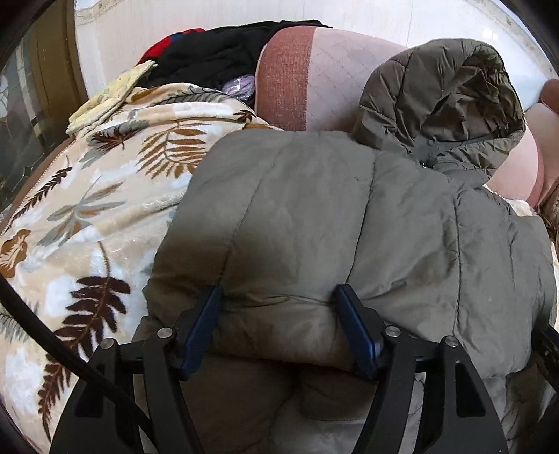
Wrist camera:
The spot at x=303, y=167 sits one hundred thirty-eight millimetres from the camera.
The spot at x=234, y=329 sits ninety-four millimetres from the camera.
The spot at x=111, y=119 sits three hundred sixteen millimetres from the camera.
